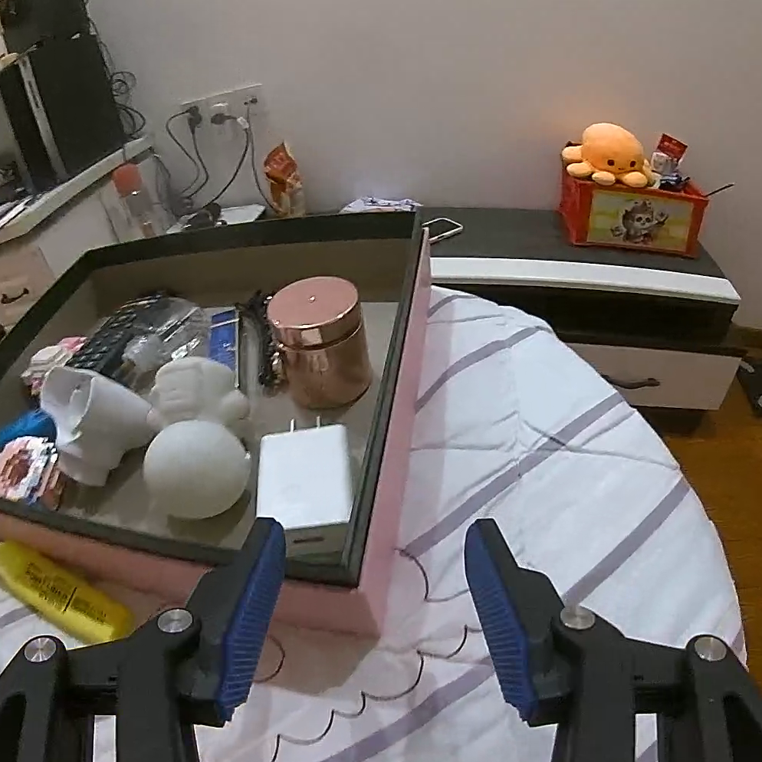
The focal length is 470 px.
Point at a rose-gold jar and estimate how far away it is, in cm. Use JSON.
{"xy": [320, 348], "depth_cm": 21.6}
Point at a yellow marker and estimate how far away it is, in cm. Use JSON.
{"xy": [64, 589], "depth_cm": 17.4}
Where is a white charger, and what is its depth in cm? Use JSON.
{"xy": [305, 478], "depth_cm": 18.6}
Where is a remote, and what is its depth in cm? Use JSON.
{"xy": [113, 340], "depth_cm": 27.7}
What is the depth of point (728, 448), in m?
0.971
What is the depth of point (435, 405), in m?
0.236
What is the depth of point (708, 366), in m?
0.887
